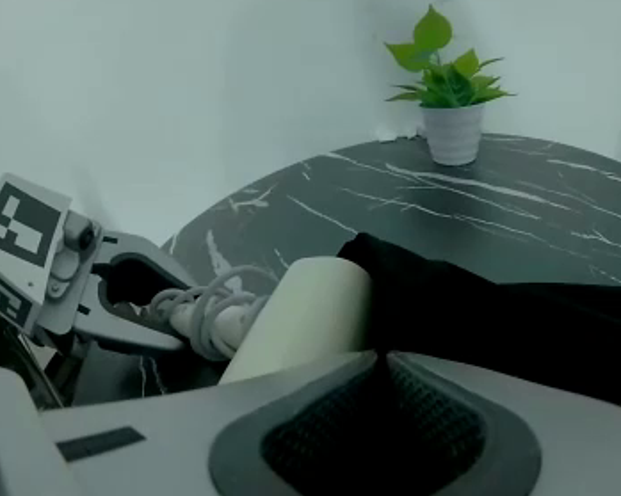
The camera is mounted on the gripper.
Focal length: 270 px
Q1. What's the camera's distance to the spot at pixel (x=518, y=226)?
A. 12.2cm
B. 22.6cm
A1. B.

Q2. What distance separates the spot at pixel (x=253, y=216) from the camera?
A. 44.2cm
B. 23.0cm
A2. A.

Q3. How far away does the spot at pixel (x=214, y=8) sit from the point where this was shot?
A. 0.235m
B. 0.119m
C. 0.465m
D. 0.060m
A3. C.

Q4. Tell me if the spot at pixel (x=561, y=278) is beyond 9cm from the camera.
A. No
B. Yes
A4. B.

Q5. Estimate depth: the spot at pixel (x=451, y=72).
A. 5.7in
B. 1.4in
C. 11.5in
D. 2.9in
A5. C.

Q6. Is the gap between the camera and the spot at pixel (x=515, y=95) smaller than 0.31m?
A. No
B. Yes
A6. A.

